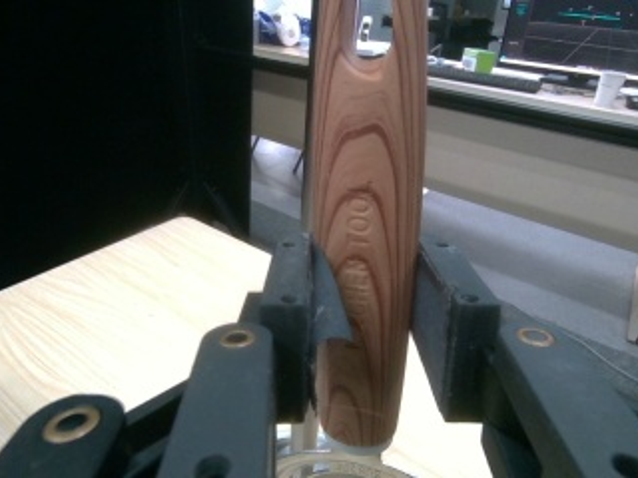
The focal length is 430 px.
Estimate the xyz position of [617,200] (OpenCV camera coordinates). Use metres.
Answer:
(0.918, -0.120, 1.318)

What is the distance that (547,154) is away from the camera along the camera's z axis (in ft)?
4.498

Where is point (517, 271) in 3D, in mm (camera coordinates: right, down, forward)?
(834, 138, 1810)

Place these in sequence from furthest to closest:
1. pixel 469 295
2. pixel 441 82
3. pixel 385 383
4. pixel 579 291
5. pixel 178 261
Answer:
1. pixel 579 291
2. pixel 441 82
3. pixel 178 261
4. pixel 385 383
5. pixel 469 295

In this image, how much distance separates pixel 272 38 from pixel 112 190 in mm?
1136

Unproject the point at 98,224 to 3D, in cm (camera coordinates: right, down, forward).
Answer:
(-63.1, -4.3, 124.3)

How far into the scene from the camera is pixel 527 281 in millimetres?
1757

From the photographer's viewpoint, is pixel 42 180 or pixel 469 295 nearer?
pixel 469 295

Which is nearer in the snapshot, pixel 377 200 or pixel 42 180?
pixel 377 200

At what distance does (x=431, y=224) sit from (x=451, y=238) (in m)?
0.138

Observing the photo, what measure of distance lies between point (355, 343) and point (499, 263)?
75.82 inches

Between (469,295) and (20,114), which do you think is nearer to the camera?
(469,295)

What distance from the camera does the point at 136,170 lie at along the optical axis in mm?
1308

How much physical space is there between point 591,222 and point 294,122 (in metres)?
1.145

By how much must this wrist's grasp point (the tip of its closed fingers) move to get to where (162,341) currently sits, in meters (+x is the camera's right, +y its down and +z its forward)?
(-0.188, 0.111, 0.383)

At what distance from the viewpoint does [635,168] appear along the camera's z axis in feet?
4.132

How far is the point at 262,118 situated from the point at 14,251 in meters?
1.113

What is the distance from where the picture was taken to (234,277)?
60.6cm

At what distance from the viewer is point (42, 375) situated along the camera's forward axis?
0.446 meters

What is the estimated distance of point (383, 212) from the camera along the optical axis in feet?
0.294

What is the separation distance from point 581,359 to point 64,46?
3.990 ft

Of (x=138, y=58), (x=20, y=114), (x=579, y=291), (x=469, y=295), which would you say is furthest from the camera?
(x=579, y=291)

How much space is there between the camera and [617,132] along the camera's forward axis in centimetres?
89.5

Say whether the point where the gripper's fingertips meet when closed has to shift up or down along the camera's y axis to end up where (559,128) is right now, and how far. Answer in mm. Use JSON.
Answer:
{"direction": "up", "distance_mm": 254}

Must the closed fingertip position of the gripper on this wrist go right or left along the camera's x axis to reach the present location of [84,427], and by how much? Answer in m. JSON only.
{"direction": "left", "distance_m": 0.041}

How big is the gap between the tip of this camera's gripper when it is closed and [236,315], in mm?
451

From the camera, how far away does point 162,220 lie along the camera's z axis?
1479mm
